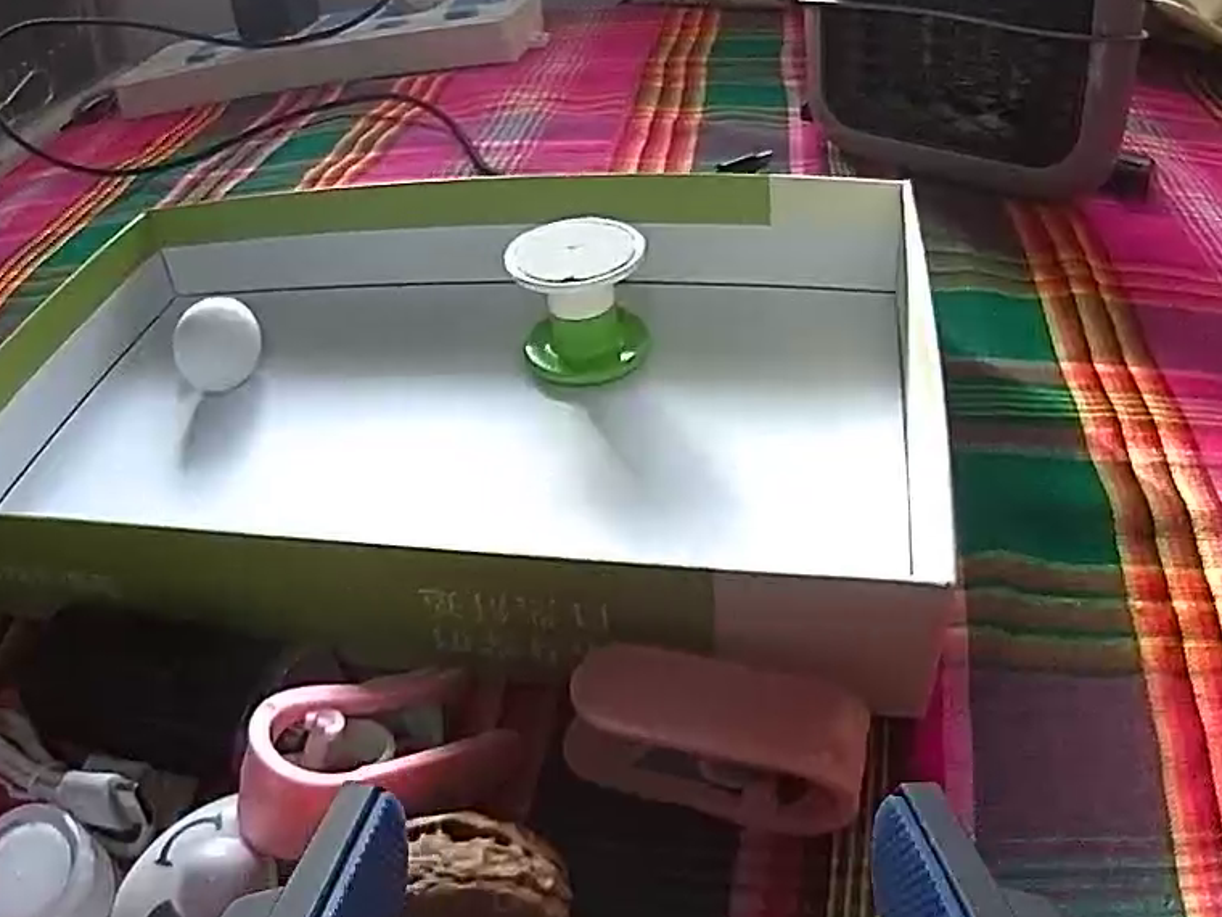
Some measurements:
depth from camera for the white round gadget at (214,333)
I need it in metres.
0.249

From the image, estimate how long the pink clip at (759,748) really is. I need it in metres.
0.045

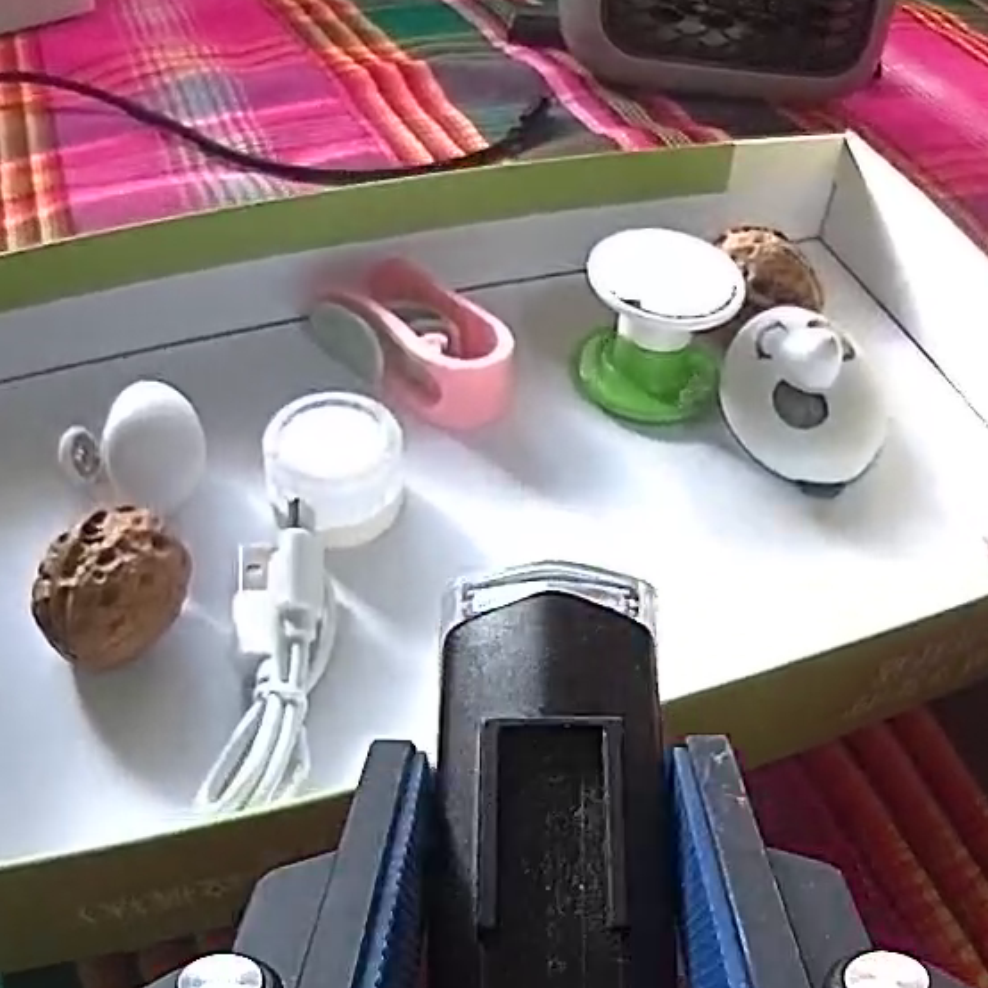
depth from camera for the walnut at (115,576)
I need it in metres.
0.174

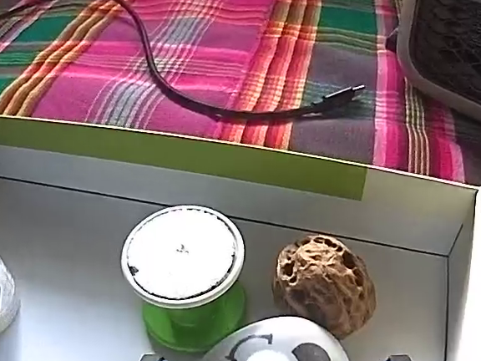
depth from camera for the spool at (184,256)
I need it in metres.
0.137

